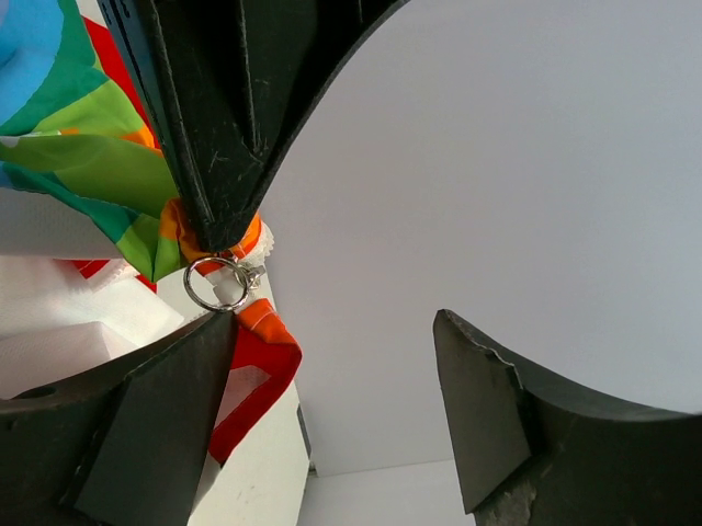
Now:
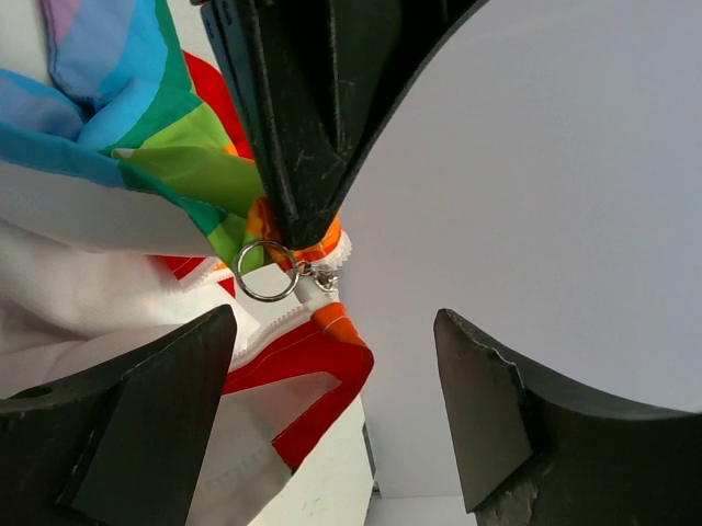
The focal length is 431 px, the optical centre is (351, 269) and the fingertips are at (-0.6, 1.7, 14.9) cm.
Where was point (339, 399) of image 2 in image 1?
[268, 394]
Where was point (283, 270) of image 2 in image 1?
[202, 274]
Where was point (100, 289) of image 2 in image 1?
out of view
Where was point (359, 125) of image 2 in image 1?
[275, 126]
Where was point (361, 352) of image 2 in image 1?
[289, 347]
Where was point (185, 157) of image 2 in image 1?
[85, 147]
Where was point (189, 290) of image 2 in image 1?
[99, 289]
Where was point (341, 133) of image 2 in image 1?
[257, 133]
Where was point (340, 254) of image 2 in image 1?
[262, 250]
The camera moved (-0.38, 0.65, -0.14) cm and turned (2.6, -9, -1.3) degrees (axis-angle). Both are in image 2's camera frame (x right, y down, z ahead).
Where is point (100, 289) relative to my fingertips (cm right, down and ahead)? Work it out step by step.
In image 1: out of view, so can't triangulate
Estimated depth ≈ 22.6 cm
Right of the camera = (x - centre x) * depth / focal length = (100 - 351) * 22.6 / 431 = -13.2 cm
Down from the camera = (y - centre y) * depth / focal length = (289 - 269) * 22.6 / 431 = 1.0 cm
Offset = (right, down, depth) - fingertips = (-13.2, 1.0, 22.6) - (-0.6, 1.7, 14.9) = (-12.6, -0.7, 7.7) cm
Is that point where the fingertips would close? no
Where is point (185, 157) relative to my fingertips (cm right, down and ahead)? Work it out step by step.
In image 1: (85, 147)
Lens distortion: small
Corrected for the turn = (85, 147) rotated by (-2.6, 9, 1.3) degrees = (176, 172)
Disparity in y = 172 - 157 = 15 px
Pixels from centre = 172 - 269 = -97 px
Depth = (focal length * move down - pixels from centre * move ahead) / disparity = (431 * 0.65 - (-97) * (-0.14)) / 15 = (280.15 - 13.58) / 15 = 266.57 / 15 = 17.8 cm
Right of the camera = (x - centre x) * depth / focal length = (185 - 351) * 17.8 / 431 = -6.9 cm
Down from the camera = (y - centre y) * depth / focal length = (157 - 269) * 17.8 / 431 = -4.6 cm
Offset = (right, down, depth) - fingertips = (-6.9, -4.6, 17.8) - (-0.6, 1.7, 14.9) = (-6.3, -6.3, 2.9) cm
Is that point where the fingertips would close? no
